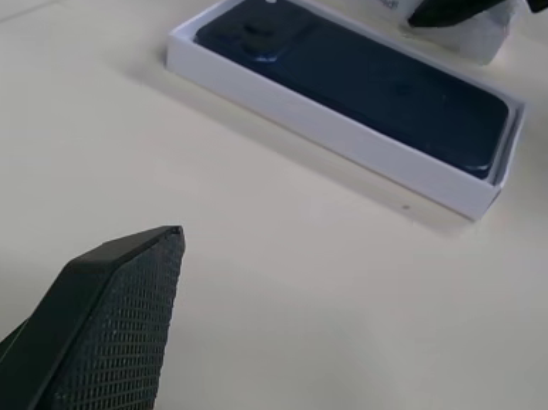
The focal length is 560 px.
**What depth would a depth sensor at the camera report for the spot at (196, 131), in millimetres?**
252 millimeters

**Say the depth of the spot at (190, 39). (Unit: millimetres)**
270 millimeters

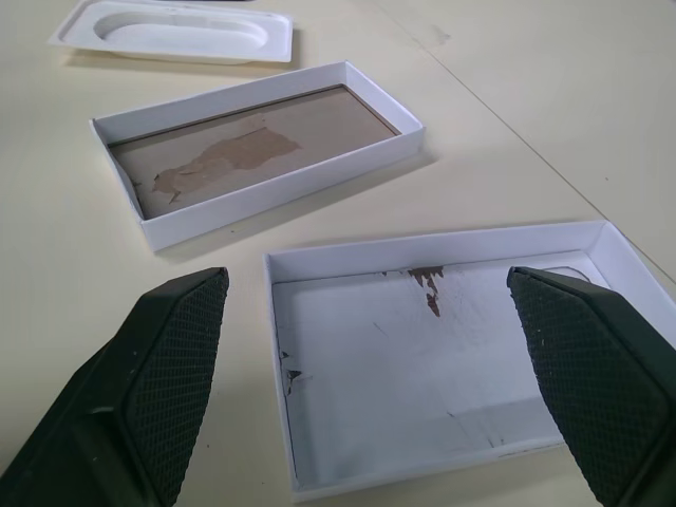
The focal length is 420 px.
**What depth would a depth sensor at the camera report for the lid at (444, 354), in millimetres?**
193 millimeters

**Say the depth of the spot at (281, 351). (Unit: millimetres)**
183 millimeters

